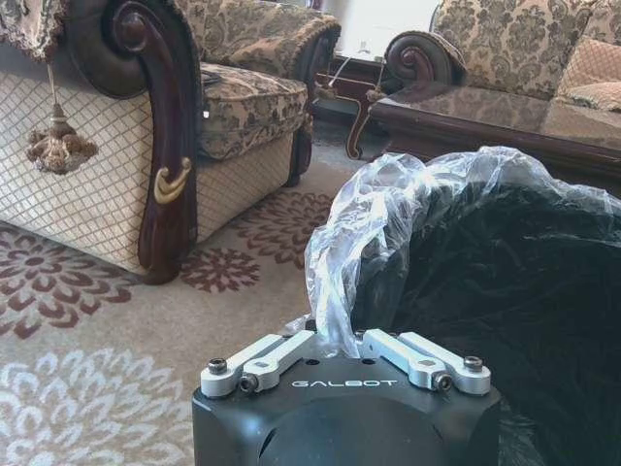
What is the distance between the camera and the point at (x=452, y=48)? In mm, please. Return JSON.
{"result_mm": 1768}
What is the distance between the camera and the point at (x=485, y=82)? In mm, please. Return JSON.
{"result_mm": 2090}
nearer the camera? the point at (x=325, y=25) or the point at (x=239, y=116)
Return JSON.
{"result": "point at (x=239, y=116)"}
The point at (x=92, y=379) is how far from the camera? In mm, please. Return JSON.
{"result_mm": 686}
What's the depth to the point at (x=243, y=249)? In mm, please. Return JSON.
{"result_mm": 1146}
